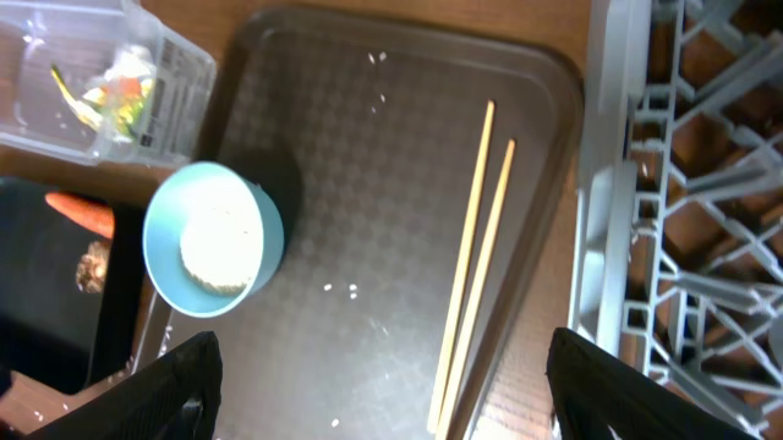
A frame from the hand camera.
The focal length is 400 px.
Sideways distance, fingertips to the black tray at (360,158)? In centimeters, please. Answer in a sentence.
I'd say 2.4 cm to the left.
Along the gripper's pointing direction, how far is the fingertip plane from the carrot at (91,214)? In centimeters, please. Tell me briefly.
Estimated 27.3 cm.
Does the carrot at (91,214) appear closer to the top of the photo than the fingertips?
Yes.
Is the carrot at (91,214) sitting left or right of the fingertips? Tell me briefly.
Left, that's it.
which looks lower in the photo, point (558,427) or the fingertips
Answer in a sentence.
Point (558,427) is lower in the photo.
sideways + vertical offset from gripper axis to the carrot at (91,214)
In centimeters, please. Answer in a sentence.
Move the gripper 28.9 cm to the left and 8.4 cm down.
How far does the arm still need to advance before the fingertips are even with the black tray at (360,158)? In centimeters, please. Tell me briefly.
About 23.6 cm along the axis.
